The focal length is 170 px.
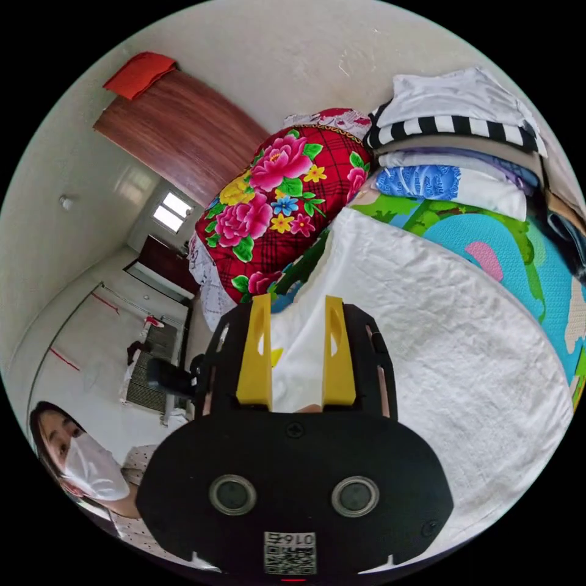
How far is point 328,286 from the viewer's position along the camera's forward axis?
493 mm

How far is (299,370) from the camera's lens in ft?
1.376

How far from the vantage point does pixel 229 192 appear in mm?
810

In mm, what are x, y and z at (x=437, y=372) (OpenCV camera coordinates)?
(236, 121, 212)

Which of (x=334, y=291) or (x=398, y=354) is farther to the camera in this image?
(x=334, y=291)

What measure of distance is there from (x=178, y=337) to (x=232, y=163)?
3.987m

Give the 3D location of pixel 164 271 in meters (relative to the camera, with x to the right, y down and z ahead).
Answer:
(-3.733, -0.810, 4.068)

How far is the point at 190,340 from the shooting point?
3.588 meters

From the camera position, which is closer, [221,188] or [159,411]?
[221,188]

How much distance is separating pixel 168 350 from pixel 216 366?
175.52 inches

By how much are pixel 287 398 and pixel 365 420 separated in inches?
16.49

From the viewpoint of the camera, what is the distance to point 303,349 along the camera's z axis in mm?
442

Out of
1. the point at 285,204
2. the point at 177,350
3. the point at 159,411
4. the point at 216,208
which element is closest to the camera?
the point at 285,204

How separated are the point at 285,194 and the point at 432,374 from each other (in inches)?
29.90

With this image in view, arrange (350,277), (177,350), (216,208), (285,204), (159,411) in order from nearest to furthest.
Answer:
(350,277) → (285,204) → (216,208) → (159,411) → (177,350)

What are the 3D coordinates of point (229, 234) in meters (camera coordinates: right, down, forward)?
(-0.295, -0.294, 0.708)

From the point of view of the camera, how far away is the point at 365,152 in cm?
54.1

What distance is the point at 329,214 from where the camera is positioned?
63.5cm

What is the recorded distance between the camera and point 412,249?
35.5 cm

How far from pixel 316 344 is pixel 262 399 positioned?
38.0 centimetres

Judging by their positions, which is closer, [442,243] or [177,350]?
[442,243]

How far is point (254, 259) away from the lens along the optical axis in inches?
25.55

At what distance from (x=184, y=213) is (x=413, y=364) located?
5327 mm
